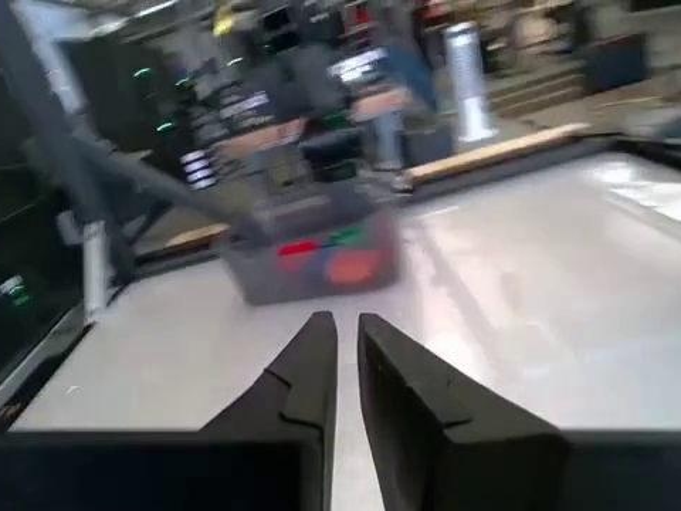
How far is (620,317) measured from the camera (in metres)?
0.346

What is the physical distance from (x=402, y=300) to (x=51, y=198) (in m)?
0.533

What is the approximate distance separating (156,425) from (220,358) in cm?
8.7

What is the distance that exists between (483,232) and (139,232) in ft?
1.684

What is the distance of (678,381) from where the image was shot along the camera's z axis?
0.286 meters

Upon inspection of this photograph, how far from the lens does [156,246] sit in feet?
2.429

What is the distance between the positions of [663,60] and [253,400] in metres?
4.064

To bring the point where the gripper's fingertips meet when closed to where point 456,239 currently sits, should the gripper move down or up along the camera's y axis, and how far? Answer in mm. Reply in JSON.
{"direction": "up", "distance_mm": 36}

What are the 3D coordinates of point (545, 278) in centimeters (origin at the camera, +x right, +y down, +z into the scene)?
(17.4, 2.0, 41.3)

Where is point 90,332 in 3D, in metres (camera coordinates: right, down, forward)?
(-0.333, 0.103, 0.583)

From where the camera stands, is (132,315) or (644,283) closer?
(644,283)

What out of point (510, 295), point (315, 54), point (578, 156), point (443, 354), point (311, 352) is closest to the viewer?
point (311, 352)

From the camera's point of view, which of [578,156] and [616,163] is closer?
[616,163]

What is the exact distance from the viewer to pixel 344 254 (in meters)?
0.471

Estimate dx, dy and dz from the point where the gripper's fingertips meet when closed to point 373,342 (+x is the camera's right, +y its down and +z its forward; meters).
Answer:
(0.006, -0.001, -0.018)

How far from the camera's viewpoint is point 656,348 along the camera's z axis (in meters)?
0.312

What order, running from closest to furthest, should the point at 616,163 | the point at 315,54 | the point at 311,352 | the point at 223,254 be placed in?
1. the point at 311,352
2. the point at 315,54
3. the point at 223,254
4. the point at 616,163

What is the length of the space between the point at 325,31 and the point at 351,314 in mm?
278

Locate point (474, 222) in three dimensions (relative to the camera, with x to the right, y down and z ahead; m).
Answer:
(0.154, -0.039, 0.555)

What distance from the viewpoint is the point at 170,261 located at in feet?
2.297

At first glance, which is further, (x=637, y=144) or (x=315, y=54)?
(x=637, y=144)

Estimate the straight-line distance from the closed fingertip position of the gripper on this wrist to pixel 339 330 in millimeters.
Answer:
325

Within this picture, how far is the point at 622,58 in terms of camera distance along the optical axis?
321.0 centimetres

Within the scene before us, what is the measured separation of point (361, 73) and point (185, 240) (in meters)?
0.442

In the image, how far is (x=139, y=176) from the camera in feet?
2.037

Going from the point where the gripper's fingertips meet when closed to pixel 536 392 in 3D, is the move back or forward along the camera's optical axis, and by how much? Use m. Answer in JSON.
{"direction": "forward", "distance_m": 0.195}

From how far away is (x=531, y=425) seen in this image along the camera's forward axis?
6.0 cm
